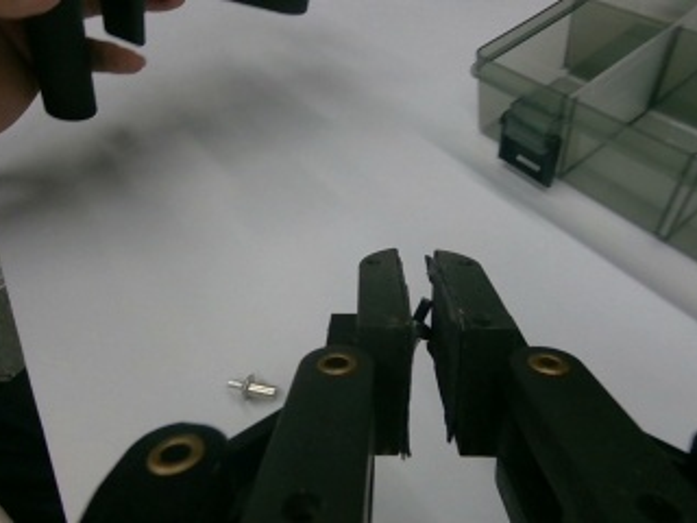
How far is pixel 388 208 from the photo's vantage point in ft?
0.689

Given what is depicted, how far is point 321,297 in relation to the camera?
189 mm

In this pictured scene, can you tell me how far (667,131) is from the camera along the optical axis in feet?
0.658

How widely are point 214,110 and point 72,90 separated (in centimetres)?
7.3

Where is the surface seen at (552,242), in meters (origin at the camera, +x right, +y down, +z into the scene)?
(0.080, -0.007, 0.181)

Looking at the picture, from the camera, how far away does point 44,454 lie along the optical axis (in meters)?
0.249

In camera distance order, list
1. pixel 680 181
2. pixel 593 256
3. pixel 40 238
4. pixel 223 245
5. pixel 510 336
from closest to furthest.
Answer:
pixel 510 336, pixel 680 181, pixel 593 256, pixel 223 245, pixel 40 238

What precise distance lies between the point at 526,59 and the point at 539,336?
0.132 m

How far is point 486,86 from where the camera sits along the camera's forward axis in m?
0.195

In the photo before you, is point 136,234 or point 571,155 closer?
point 571,155

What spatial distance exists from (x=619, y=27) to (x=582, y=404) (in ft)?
0.673

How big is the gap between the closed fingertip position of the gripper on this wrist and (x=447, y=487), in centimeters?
6.8

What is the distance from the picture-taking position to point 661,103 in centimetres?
20.4

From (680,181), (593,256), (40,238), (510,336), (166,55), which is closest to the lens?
(510,336)

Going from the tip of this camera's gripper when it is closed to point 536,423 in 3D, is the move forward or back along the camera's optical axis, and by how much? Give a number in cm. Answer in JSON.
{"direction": "back", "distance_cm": 5.2}

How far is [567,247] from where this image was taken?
7.02 inches

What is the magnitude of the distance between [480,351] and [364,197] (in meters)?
0.151

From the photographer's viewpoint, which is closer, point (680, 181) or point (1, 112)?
point (680, 181)

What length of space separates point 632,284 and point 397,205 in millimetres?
98

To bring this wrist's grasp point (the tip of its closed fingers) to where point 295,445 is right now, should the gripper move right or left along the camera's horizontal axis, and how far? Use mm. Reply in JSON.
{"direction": "left", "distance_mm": 22}

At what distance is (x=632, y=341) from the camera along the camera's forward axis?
0.152 meters

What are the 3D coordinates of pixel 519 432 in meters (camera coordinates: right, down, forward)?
(0.026, 0.026, 0.069)

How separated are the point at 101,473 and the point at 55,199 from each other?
0.163 m

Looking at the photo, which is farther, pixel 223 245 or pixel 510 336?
pixel 223 245

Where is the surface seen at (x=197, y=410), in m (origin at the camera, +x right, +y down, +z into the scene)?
(-0.053, 0.053, 0.171)

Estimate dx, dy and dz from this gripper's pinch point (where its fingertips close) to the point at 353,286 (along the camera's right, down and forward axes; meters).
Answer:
(-0.013, 0.004, 0.077)

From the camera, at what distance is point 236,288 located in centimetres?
20.0
